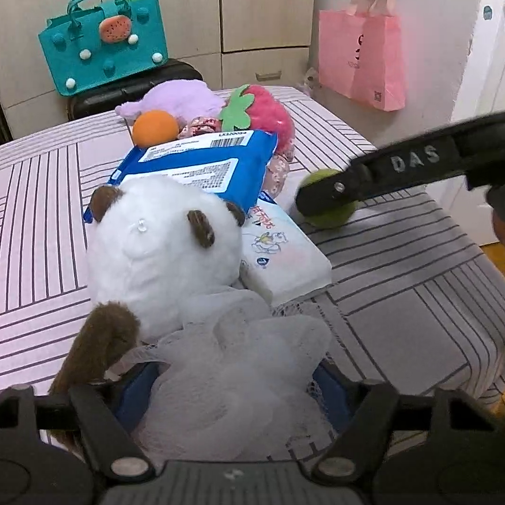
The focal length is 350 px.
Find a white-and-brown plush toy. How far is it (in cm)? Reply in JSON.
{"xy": [162, 238], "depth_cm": 13.3}
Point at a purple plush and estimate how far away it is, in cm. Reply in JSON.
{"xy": [189, 100], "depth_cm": 29.8}
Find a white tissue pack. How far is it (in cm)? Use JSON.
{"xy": [283, 266], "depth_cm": 18.4}
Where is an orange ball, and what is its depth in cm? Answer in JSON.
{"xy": [155, 128], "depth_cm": 26.5}
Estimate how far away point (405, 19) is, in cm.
61.6
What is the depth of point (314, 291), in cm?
18.7
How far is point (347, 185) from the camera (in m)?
0.16
